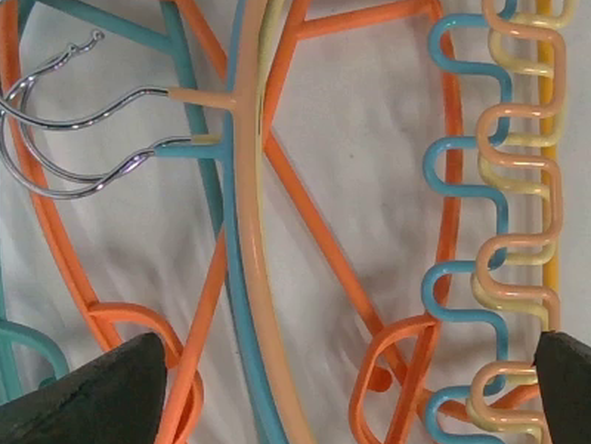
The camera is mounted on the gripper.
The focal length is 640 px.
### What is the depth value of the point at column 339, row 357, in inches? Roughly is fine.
11 in

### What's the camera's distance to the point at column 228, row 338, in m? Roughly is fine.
0.27 m

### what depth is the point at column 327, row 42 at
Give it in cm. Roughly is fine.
27 cm

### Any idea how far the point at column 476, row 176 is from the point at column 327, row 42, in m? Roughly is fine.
0.08 m

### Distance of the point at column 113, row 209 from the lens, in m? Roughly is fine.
0.27 m

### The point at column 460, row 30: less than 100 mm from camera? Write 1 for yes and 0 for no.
0

